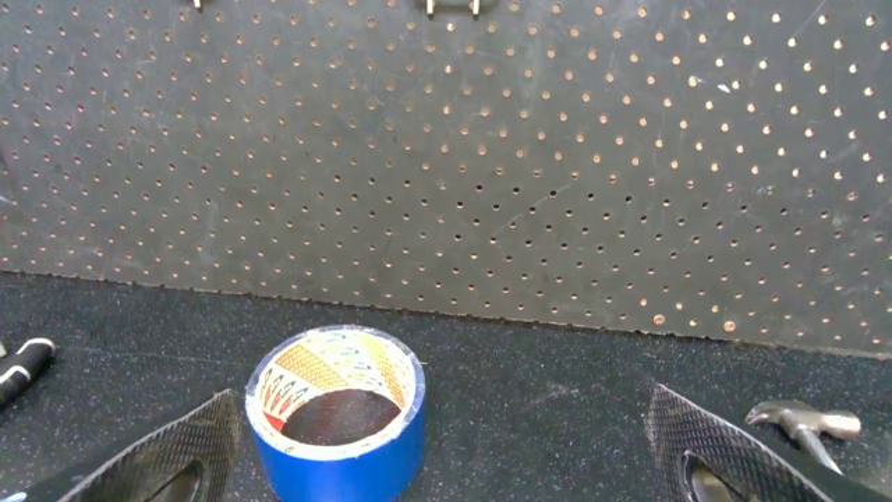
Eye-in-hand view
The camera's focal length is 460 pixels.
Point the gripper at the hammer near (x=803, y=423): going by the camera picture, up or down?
Down.

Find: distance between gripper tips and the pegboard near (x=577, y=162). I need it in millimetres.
Approximately 240 millimeters.

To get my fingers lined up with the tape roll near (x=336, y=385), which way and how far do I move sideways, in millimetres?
Left by 71 millimeters.

